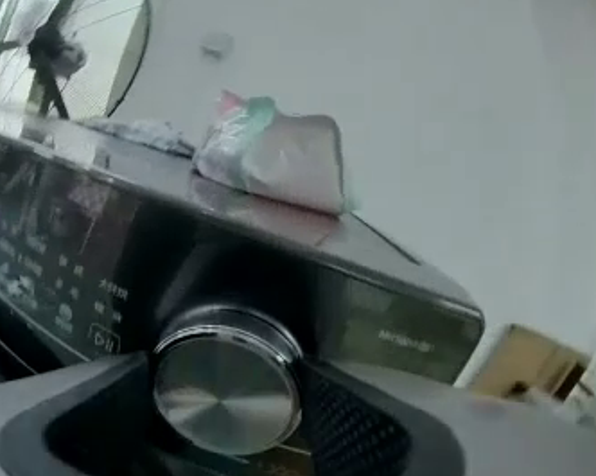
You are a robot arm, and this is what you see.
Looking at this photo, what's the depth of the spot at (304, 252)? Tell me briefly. The distance from the camera to the spot at (304, 252) is 4.1 inches.
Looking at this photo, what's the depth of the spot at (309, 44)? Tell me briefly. The distance from the camera to the spot at (309, 44) is 33.6 inches.
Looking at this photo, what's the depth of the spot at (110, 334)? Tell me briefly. The distance from the camera to the spot at (110, 334) is 4.3 inches.
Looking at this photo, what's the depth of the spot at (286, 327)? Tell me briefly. The distance from the camera to the spot at (286, 327) is 3.9 inches.
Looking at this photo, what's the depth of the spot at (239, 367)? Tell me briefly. The distance from the camera to the spot at (239, 367) is 3.3 inches.
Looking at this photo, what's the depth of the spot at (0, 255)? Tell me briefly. The distance from the camera to the spot at (0, 255) is 4.1 inches.
